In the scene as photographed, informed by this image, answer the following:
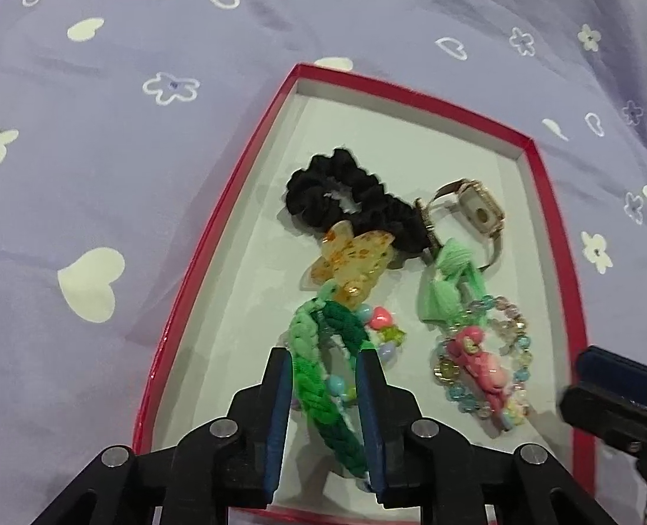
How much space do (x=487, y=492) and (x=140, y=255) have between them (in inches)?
6.79

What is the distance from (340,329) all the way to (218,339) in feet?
0.187

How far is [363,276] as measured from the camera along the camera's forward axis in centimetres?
16.7

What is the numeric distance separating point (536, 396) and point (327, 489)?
0.418 ft

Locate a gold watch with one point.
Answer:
(475,211)

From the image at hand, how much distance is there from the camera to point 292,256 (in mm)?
193

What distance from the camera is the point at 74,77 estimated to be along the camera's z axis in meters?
0.206

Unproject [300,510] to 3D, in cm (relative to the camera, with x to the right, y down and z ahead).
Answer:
(-1.0, 10.3, 12.5)

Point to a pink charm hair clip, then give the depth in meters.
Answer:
[481,381], 0.153 meters

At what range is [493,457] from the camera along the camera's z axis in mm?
70

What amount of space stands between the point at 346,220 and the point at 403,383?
0.084 meters

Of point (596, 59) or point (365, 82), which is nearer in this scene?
point (365, 82)

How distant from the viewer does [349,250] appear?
17.6 centimetres

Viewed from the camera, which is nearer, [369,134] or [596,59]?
[369,134]

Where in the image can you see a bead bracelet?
(510,346)

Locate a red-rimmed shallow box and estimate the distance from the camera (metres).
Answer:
(552, 214), 0.225 metres

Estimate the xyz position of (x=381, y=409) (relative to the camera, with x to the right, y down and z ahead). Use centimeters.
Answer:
(1.5, 3.8, 8.8)

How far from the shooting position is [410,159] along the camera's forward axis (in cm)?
25.5

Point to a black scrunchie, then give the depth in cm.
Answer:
[340,193], 21.0 cm

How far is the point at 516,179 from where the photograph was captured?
10.68 inches

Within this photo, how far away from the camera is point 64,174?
0.565 ft

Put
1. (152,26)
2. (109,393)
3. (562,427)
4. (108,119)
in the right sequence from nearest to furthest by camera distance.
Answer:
(109,393) < (562,427) < (108,119) < (152,26)

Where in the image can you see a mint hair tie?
(449,284)
